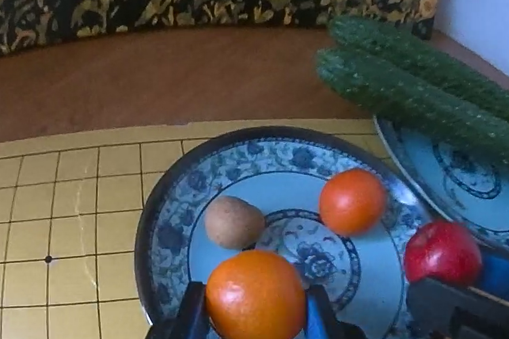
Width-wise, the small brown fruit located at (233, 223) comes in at 25 mm.
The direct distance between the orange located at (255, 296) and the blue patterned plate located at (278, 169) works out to 97 mm.
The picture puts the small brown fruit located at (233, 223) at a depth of 142 mm.
